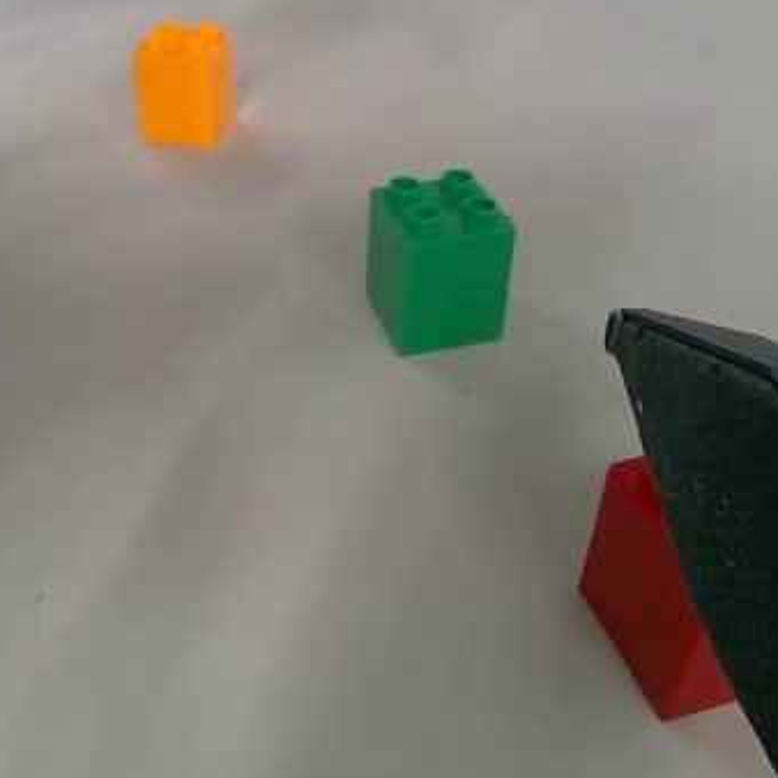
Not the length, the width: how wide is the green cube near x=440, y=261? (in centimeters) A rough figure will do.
About 4 cm.
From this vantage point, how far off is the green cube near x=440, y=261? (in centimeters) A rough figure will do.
About 24 cm.
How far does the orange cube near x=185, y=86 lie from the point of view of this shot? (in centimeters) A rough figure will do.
About 36 cm.
